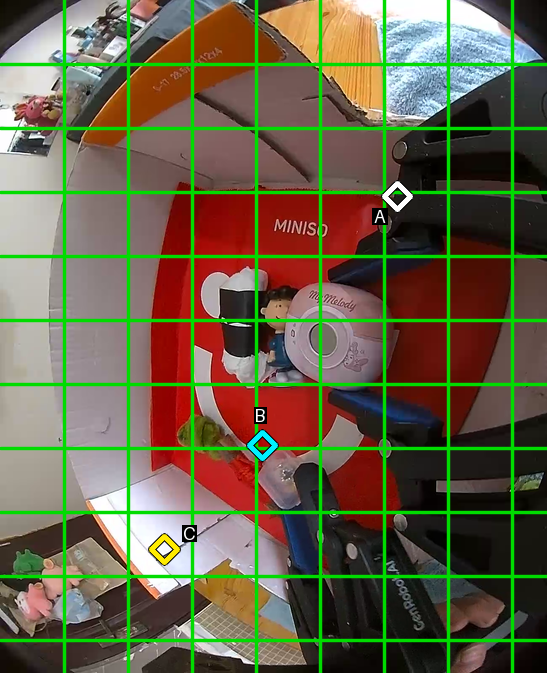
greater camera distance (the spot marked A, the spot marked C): spot marked C
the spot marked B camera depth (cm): 17.2
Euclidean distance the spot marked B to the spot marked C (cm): 12.5
